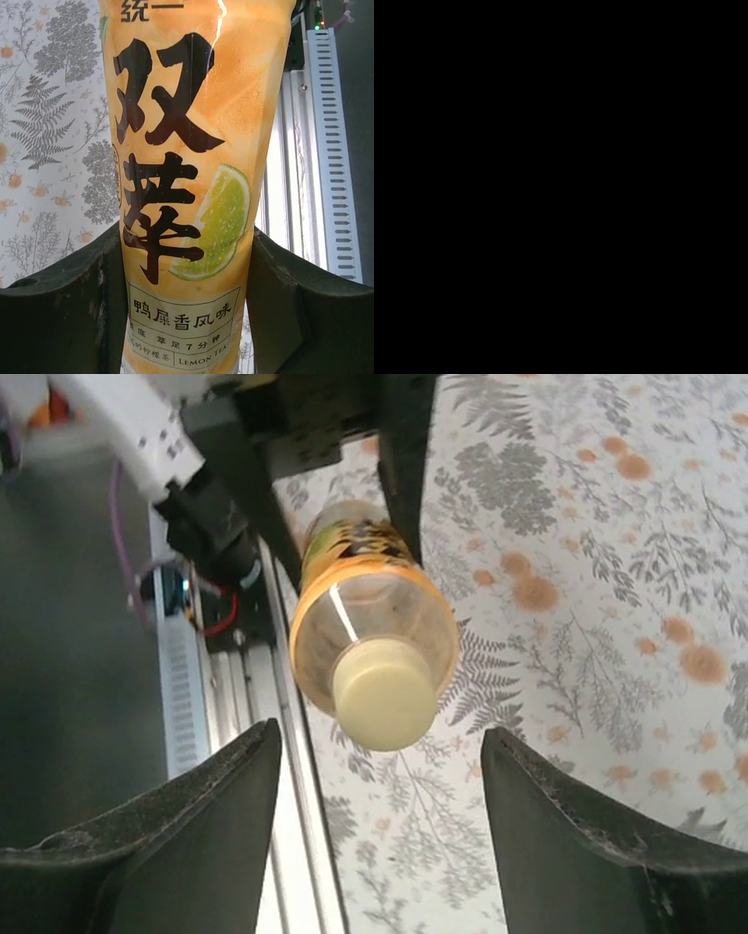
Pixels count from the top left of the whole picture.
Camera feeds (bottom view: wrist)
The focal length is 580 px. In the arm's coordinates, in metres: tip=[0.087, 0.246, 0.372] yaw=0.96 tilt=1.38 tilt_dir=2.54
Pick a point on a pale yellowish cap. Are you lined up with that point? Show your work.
Pale yellowish cap: at (385, 692)
Spot straight below the gripper: (407, 906)
Error right in the image ≈ 0.001 m
Error up in the image ≈ 0.018 m
Image right, in the arm's axes = (cos(yaw), sin(yaw)) = (cos(0.96), sin(0.96)) = (0.574, 0.819)
Image up, in the arm's axes = (-sin(yaw), cos(yaw)) = (-0.819, 0.574)
Move = error right × image right + error up × image up = 0.001 × (0.574, 0.819) + 0.018 × (-0.819, 0.574) = (-0.014, 0.011) m
Goal = tip + move = (0.087, 0.246) + (-0.014, 0.011) = (0.073, 0.257) m
Length of the move = √((-0.014)² + 0.011²) = 0.018 m
Lined up (within 0.02 m)? 0.018 < 0.02, so yes
